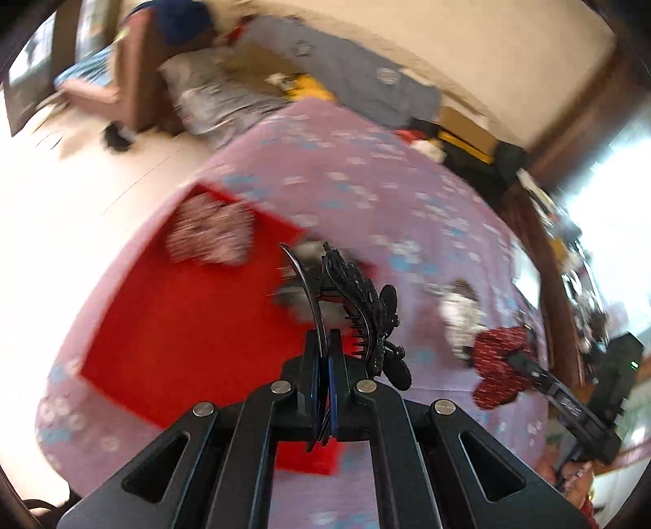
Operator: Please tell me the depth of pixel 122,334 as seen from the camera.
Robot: 7 in
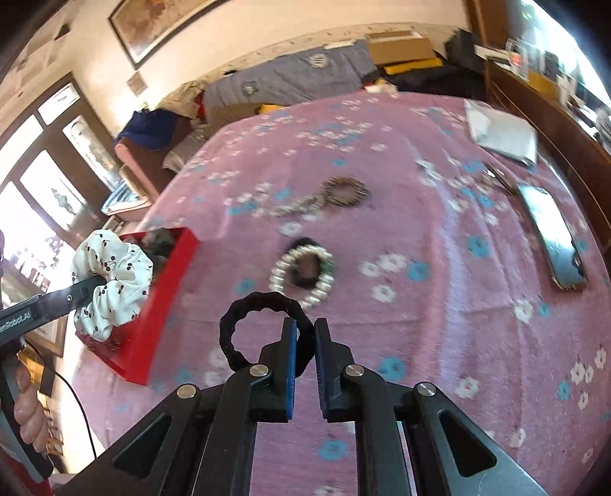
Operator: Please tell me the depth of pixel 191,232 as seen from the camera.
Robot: 13 in
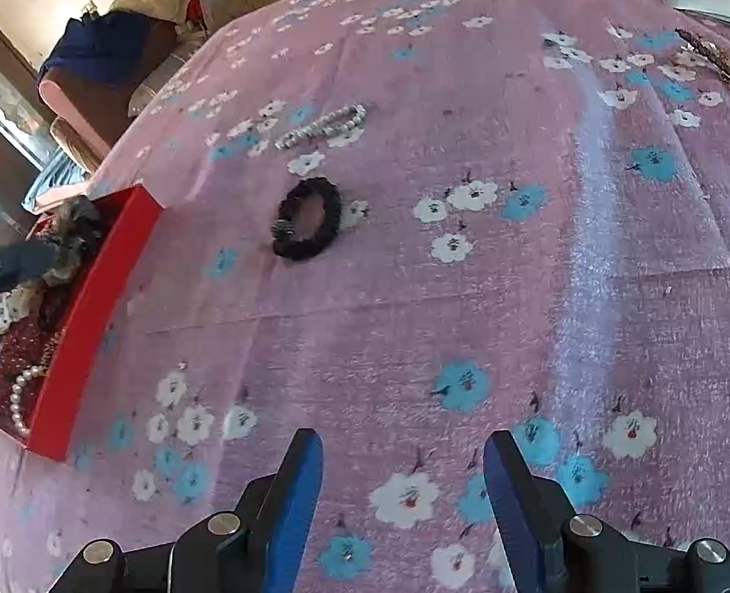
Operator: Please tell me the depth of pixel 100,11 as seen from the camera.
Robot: 55 in
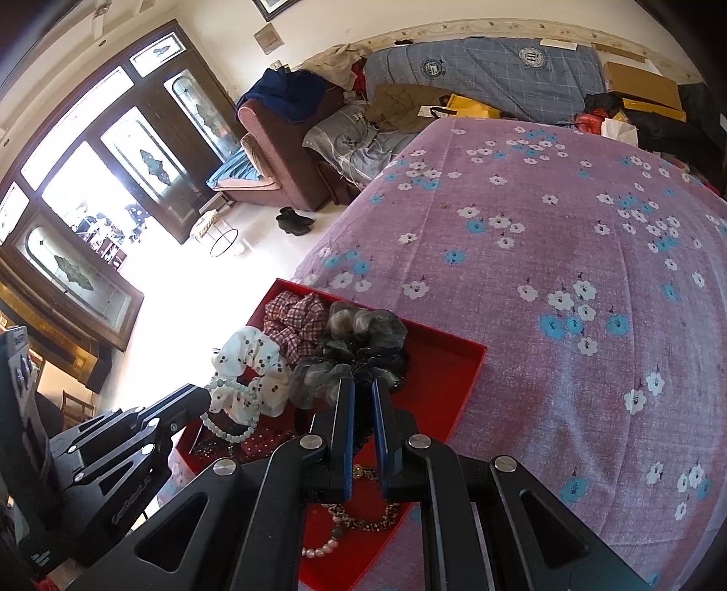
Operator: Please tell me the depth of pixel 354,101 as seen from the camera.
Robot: 57 in
